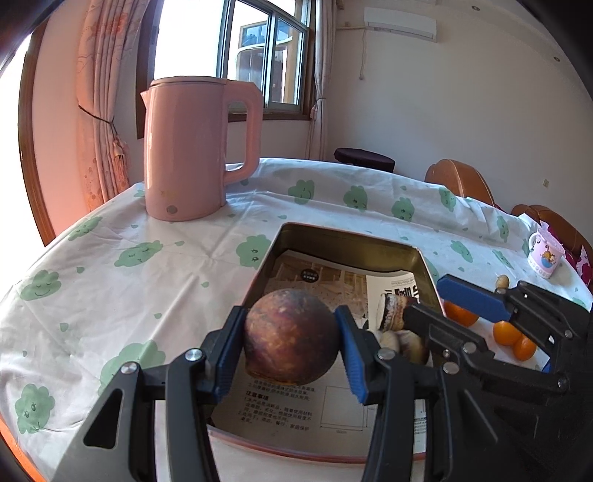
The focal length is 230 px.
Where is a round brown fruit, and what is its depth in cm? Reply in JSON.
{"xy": [292, 336], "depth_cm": 8.8}
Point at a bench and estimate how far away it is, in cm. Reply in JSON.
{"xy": [365, 159], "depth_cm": 180.4}
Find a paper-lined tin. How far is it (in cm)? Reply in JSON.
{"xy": [348, 245], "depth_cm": 23.3}
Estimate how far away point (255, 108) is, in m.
0.283
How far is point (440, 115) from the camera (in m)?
1.642
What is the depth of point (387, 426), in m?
0.044
